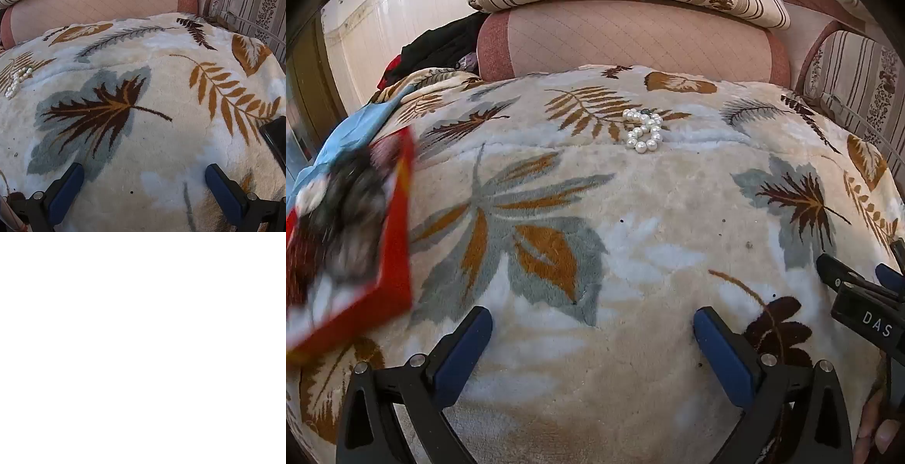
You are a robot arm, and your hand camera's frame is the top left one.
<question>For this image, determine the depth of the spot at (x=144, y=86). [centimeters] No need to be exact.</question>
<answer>17</answer>
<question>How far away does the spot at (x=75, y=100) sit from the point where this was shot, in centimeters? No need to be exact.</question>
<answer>15</answer>
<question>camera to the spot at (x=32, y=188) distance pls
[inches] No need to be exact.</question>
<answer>3</answer>
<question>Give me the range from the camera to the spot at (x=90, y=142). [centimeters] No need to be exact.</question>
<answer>12</answer>
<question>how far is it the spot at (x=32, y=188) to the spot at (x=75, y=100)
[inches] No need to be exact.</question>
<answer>4</answer>
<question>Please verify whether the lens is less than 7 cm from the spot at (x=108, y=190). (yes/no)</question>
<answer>no</answer>
